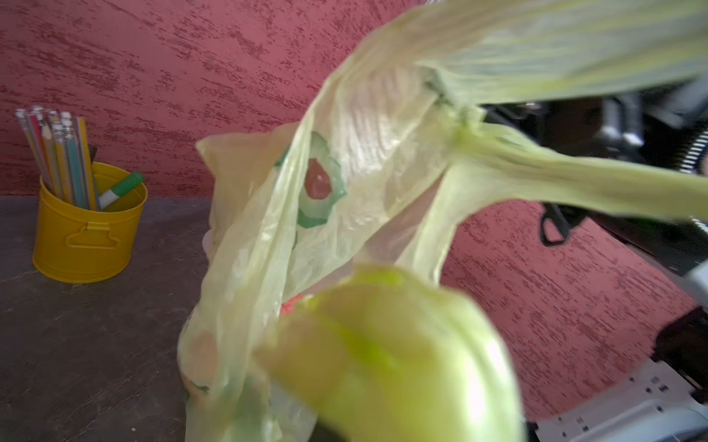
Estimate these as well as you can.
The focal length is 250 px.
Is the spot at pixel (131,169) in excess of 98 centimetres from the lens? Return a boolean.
false

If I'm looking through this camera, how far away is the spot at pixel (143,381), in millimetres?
about 284 millimetres

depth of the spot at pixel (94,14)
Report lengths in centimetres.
about 30.4 centimetres

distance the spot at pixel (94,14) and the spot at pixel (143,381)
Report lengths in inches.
about 16.4 inches

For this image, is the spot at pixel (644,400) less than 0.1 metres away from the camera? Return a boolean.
false

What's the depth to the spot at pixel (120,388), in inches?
about 10.6 inches

